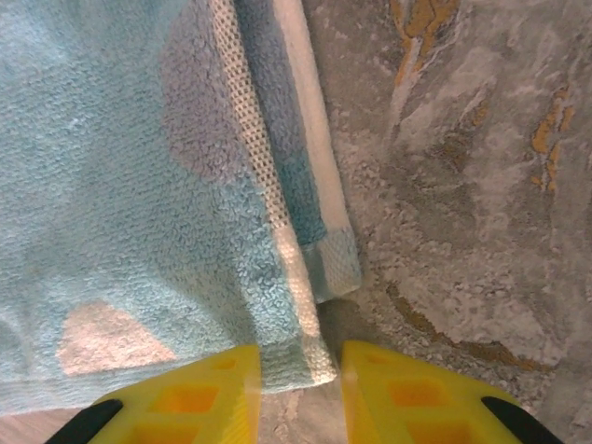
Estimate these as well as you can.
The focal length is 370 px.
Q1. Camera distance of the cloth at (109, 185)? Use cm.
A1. 10.2 cm

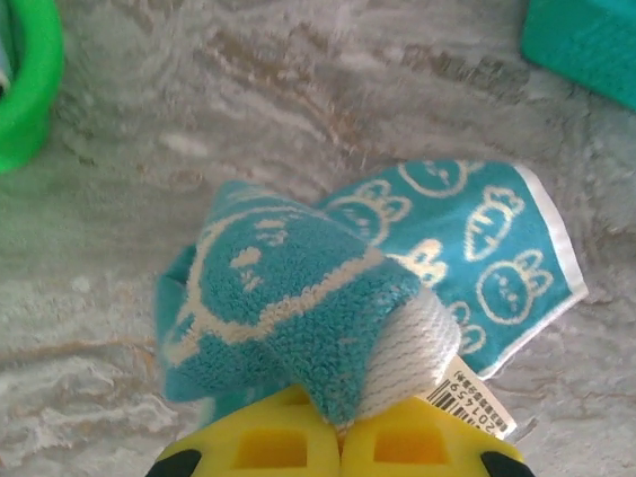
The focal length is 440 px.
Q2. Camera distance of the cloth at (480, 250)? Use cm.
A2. 31.4 cm

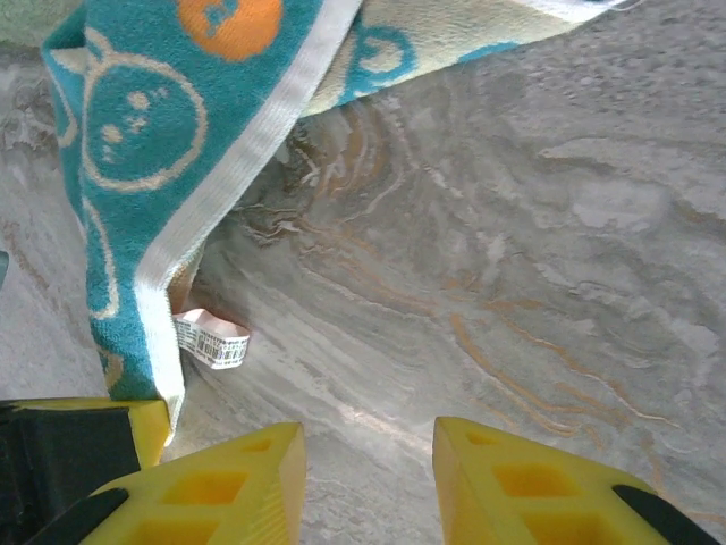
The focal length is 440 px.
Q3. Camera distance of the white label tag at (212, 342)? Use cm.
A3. 19.6 cm

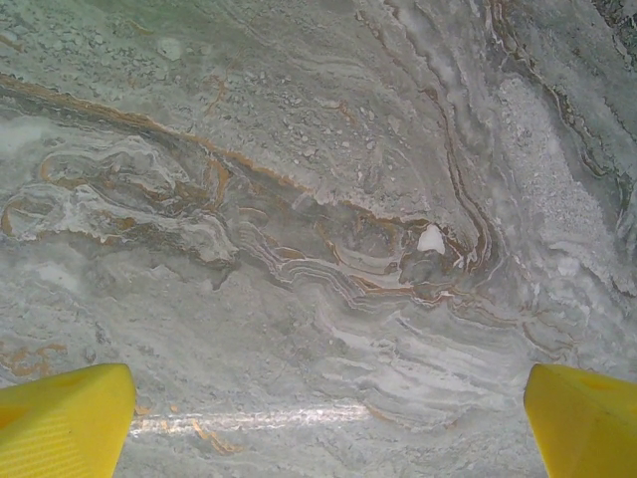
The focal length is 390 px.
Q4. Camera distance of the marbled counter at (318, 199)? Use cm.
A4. 21.6 cm

